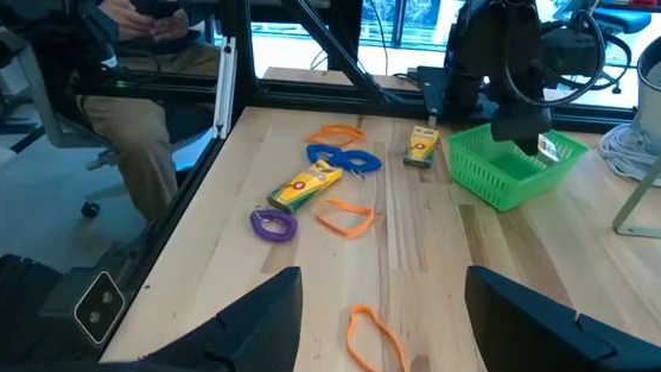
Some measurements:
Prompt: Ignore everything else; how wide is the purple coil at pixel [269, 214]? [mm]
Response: 48 mm.

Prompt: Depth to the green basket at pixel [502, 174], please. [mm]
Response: 434 mm.

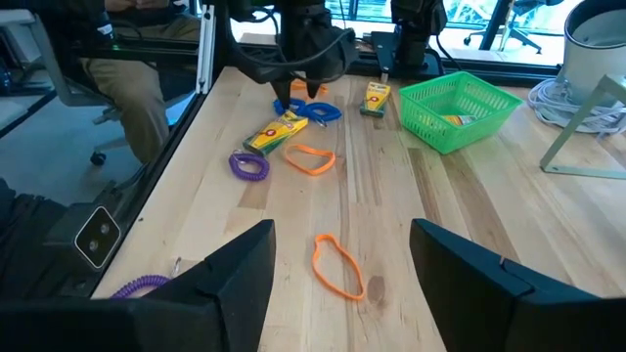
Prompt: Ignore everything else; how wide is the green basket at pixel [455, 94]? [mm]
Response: 165 mm.

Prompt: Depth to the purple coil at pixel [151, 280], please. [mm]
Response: 281 mm.

